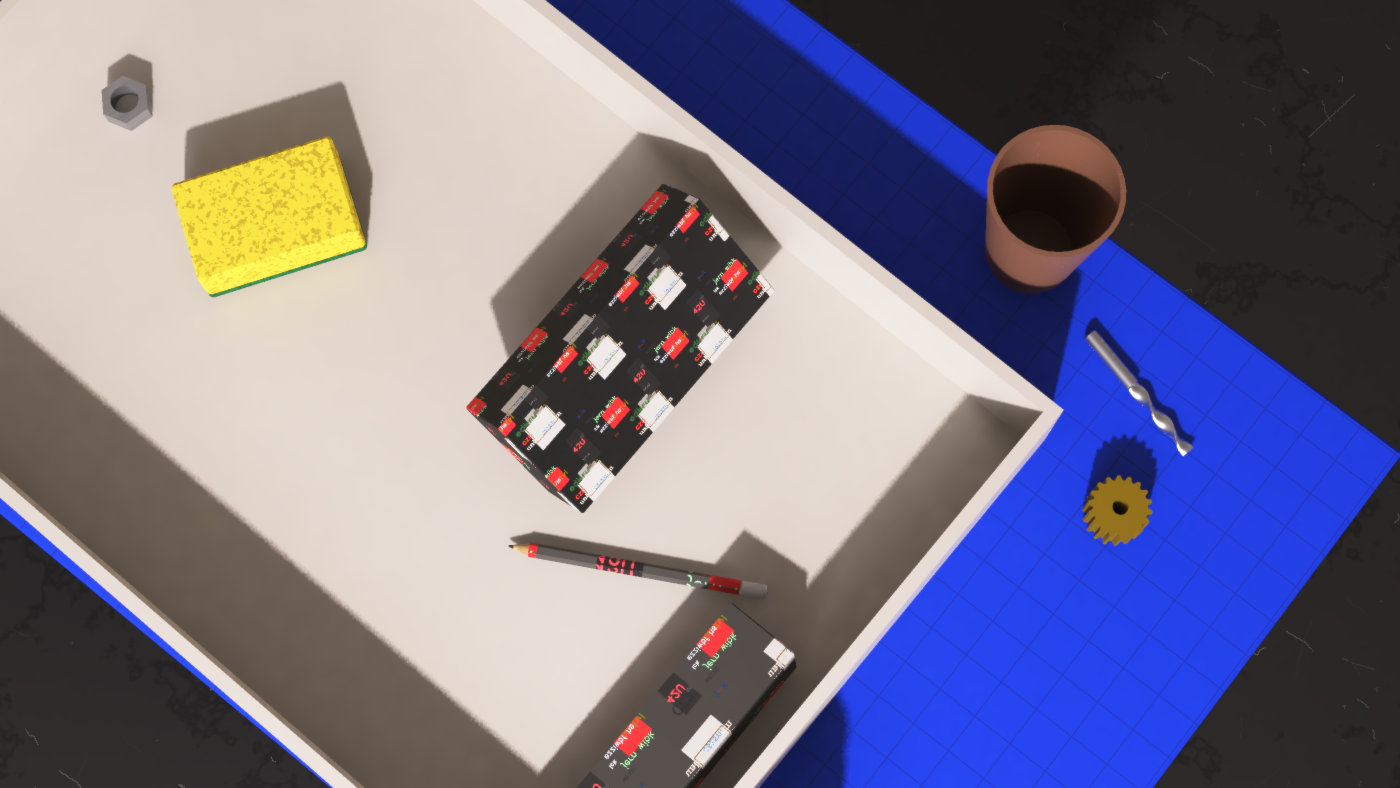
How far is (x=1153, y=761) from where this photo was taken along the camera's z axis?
1328mm

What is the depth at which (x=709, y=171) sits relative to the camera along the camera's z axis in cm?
137.2

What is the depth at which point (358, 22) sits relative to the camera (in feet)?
4.680

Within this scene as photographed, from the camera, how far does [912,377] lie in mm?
1376

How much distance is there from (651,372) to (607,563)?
0.110 meters

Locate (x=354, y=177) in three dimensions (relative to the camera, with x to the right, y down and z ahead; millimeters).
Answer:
(-200, -126, 1404)

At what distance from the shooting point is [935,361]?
1.366m

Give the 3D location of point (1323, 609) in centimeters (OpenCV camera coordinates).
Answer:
(57.5, 19.9, 223.3)

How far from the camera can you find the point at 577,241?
4.577 ft

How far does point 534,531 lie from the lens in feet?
4.449

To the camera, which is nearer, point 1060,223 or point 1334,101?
point 1060,223

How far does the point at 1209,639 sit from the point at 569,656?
355mm

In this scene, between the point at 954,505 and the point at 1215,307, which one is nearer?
the point at 954,505

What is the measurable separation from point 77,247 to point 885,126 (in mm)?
473

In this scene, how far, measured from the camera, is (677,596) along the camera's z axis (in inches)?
53.04

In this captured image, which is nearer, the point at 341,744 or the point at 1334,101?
the point at 341,744

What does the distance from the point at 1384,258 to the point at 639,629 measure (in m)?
1.215
